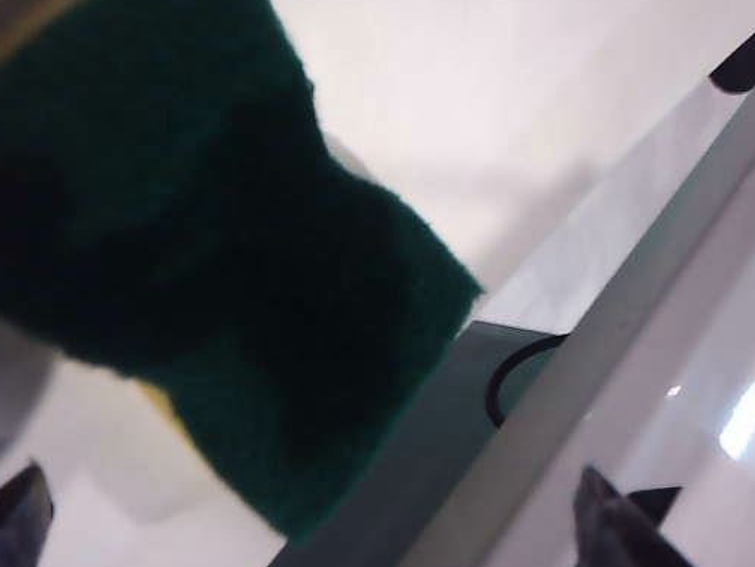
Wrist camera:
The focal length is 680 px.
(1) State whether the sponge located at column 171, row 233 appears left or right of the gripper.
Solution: left
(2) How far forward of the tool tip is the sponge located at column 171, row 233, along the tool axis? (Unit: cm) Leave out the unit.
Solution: 3.7
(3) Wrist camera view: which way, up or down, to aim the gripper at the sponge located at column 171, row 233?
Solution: up
